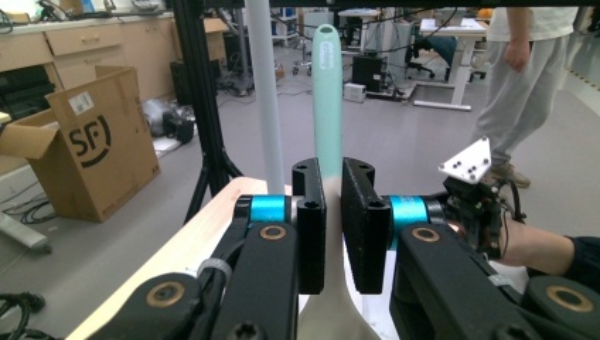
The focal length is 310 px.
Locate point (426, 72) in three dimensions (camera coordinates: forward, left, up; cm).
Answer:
(376.1, -155.3, 119.3)

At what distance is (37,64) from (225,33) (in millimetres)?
1905

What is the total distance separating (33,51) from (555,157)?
352.9 centimetres

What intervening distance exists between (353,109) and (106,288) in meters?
2.291

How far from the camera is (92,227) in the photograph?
1529mm

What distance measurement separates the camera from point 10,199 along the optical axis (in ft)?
5.784

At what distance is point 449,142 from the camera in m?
2.232

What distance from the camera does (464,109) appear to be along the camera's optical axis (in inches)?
109.23

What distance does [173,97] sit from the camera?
10.307 ft

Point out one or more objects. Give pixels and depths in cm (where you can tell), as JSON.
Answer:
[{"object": "cardboard box", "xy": [78, 142], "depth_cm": 138.9}, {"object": "person", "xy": [528, 85], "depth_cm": 141.9}, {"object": "white pole", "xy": [265, 91]}]

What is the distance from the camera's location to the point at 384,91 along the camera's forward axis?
3.130 m

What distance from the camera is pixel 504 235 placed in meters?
0.383

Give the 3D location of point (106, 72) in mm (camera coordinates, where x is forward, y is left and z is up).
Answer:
(1683, 1068, 536)

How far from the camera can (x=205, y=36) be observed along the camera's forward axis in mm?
1257

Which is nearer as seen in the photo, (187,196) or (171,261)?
(171,261)

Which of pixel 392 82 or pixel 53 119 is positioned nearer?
pixel 53 119

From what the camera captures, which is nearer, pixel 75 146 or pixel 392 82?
pixel 75 146

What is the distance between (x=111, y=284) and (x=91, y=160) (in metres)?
0.603
